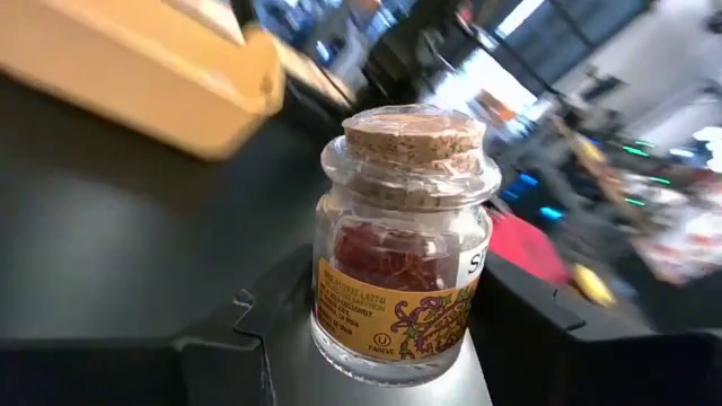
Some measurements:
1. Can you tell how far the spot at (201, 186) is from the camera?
Its depth is about 30.7 centimetres.
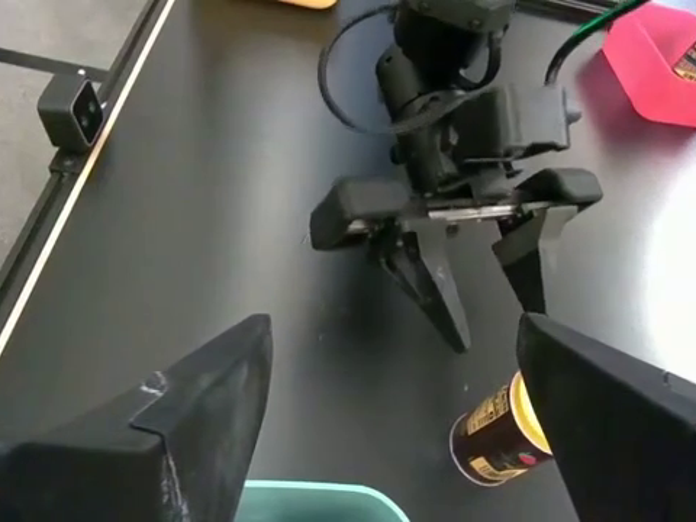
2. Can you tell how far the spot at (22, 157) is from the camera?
Its depth is about 139.6 centimetres.
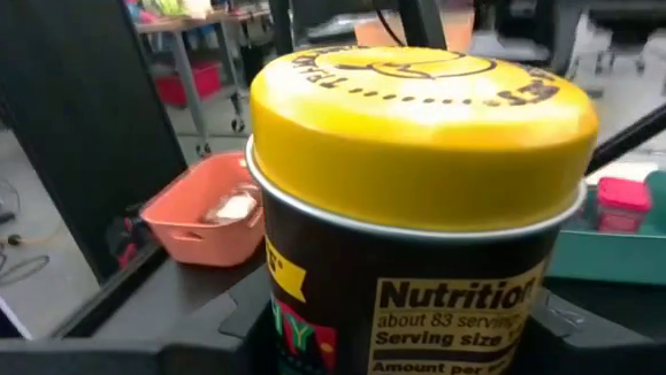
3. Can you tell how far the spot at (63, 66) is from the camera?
Its depth is about 135.0 centimetres.
